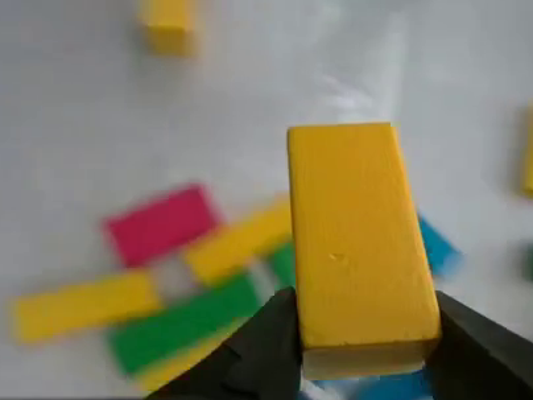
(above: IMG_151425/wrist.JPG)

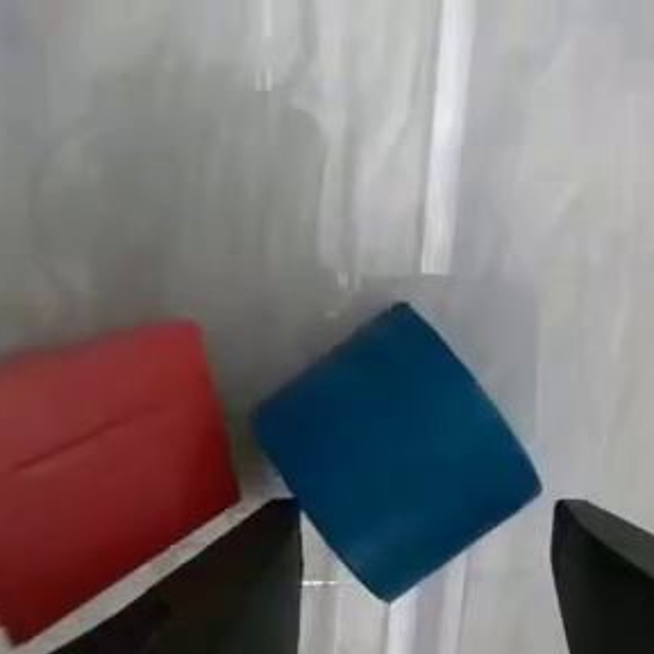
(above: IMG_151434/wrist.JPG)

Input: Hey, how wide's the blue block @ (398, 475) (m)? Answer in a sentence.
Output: The real width of the blue block @ (398, 475) is roughly 0.029 m.
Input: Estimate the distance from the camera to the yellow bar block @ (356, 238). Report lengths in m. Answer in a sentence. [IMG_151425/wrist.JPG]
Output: The yellow bar block @ (356, 238) has a depth from the camera of 0.097 m.
